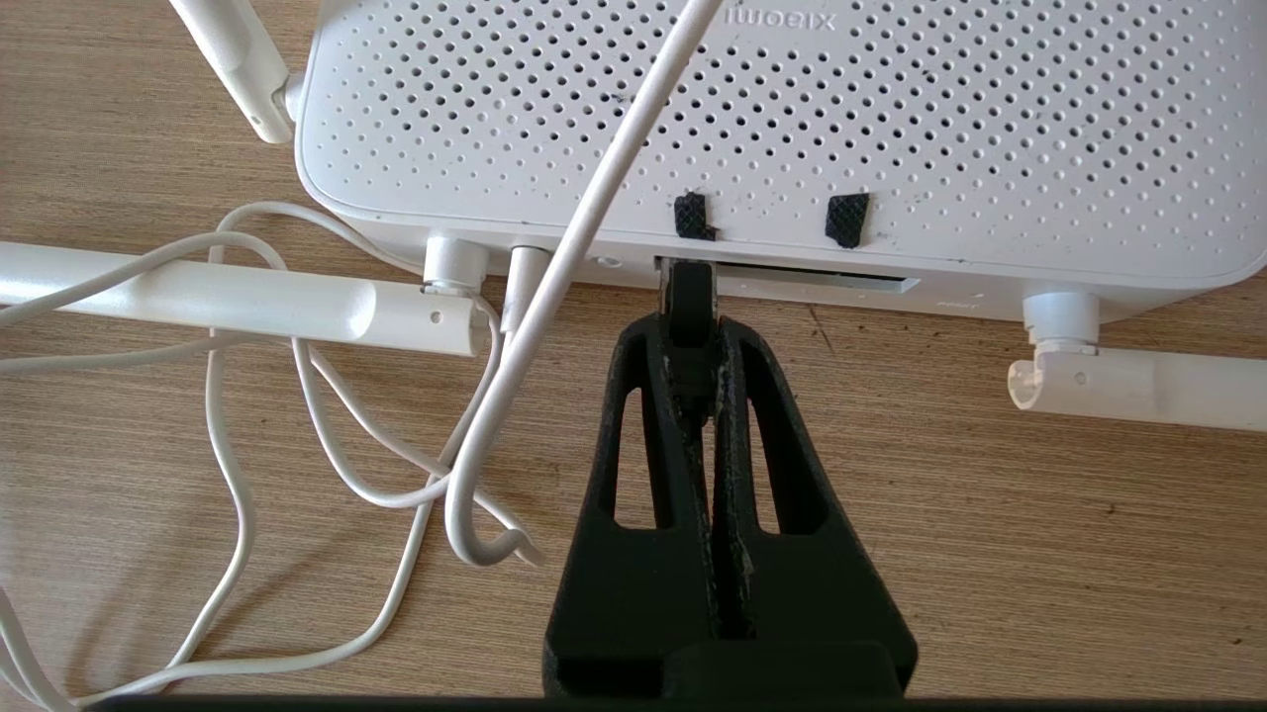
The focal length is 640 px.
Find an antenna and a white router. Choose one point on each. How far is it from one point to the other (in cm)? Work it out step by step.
Antenna: at (257, 75), depth: about 15.5 cm
White router: at (965, 156), depth: about 14.2 cm
Gap in the image plane: about 16.8 cm
Depth gap = 15.5 - 14.2 = 1.3 cm
Straight-line distance = sqrt(gap in the image plane^2 + depth gap^2) = sqrt(16.8^2 + 1.3^2) = 16.9 cm
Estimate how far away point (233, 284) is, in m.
0.15
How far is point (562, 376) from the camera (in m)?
0.18
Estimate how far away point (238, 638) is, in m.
0.18
